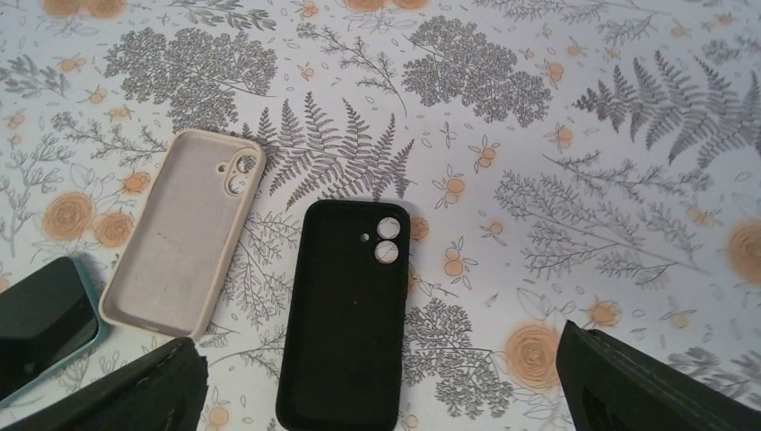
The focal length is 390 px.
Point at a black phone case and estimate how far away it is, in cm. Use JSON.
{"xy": [339, 388], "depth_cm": 24.7}
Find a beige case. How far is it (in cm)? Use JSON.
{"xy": [162, 291], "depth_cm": 27.2}
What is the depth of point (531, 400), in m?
0.242
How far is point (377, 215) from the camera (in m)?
0.280
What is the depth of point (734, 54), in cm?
30.8
